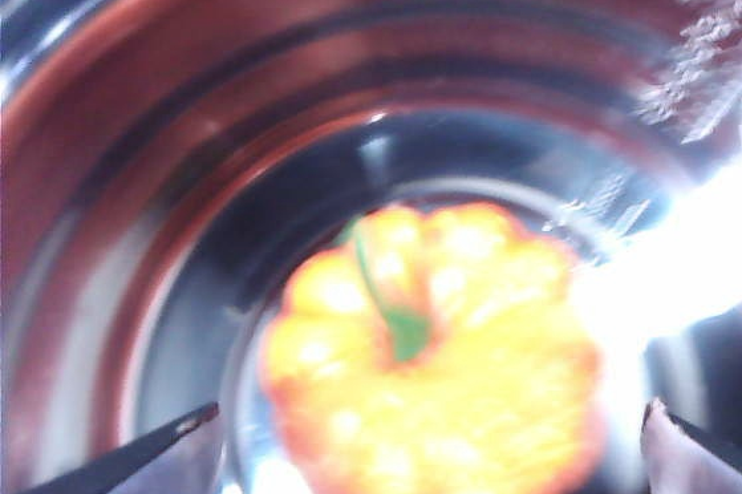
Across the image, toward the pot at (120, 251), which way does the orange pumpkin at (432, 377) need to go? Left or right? left
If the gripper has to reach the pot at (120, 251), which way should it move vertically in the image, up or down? up
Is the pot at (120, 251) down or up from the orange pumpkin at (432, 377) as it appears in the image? up
